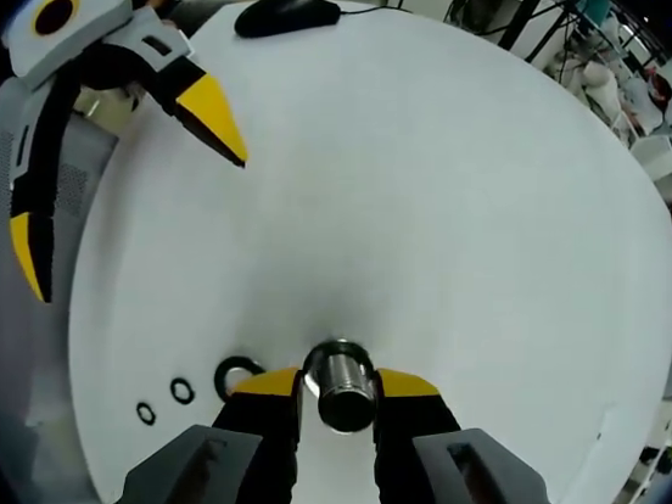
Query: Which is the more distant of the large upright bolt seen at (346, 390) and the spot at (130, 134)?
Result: The spot at (130, 134)
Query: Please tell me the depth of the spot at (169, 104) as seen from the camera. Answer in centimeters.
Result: 9.2 cm
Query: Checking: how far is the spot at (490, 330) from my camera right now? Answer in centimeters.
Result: 14.5 cm
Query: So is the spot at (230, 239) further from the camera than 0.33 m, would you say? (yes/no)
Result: No
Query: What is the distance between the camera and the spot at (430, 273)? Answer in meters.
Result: 0.151 m
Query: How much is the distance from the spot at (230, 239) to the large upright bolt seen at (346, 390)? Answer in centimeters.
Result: 11.4 cm
